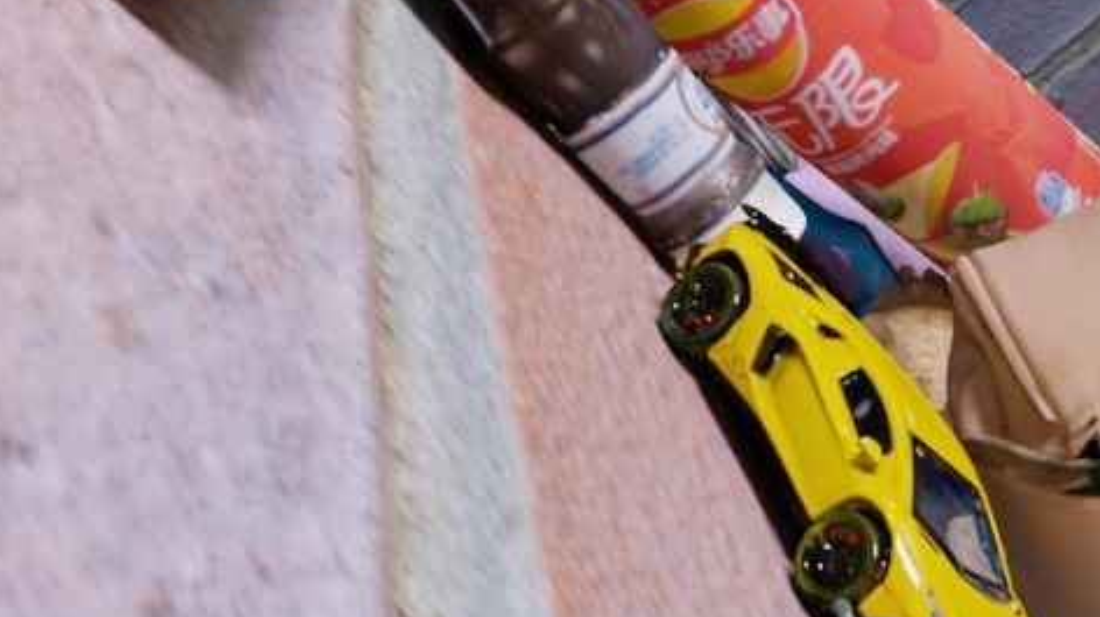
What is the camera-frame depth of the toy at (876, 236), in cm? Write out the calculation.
Opposite edges: (786, 174), (942, 305)
Real size parallel to the image plane ≈ 7.7 cm
Size in pixels = sqrt((942 - 786)^2 + (305 - 174)^2) = 204 px
Focal length ≈ 2140 px
Depth = focal length * real size / size in pixels = 2140 * 7.7 / 204 = 80.8 cm
